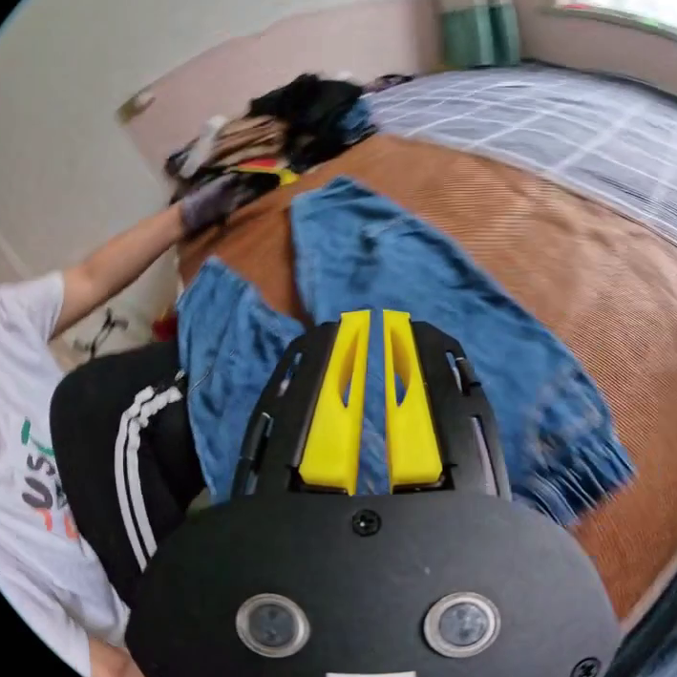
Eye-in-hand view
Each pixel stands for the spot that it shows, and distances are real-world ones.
Distance from the point at (271, 333) to the point at (242, 389)?
88 mm
Which one is closer to the lens, the point at (242, 389) or the point at (494, 351), in this image?
the point at (494, 351)
I'd like the distance from the camera to the point at (271, 333).
384 mm
Could you check if the point at (556, 181) is closer to the camera than 100 mm? True or false?
false
